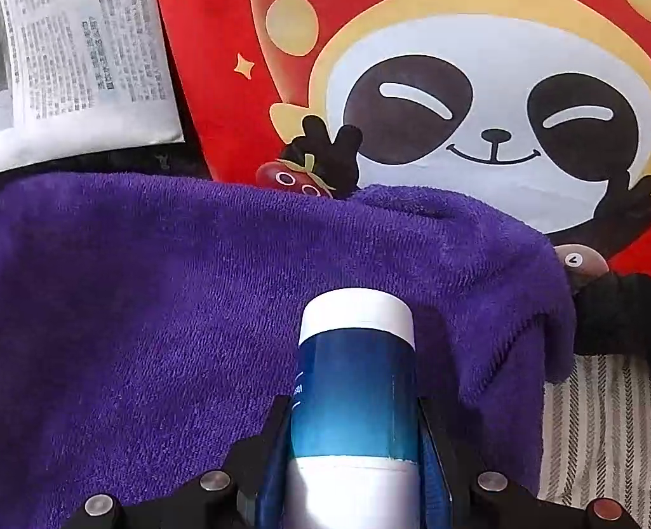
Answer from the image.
Q1. What's the camera depth reading for the purple towel at (122, 321)?
(A) 42 mm
(B) 79 mm
(C) 148 mm
A1. C

Q2. Say how far the purple towel at (122, 321) is from the red panda bag at (504, 35).
(A) 168 mm
(B) 101 mm
A2. A

Q3. Is the separation between the red panda bag at (504, 35) and the camera under 37 mm?
(A) No
(B) Yes
A3. A

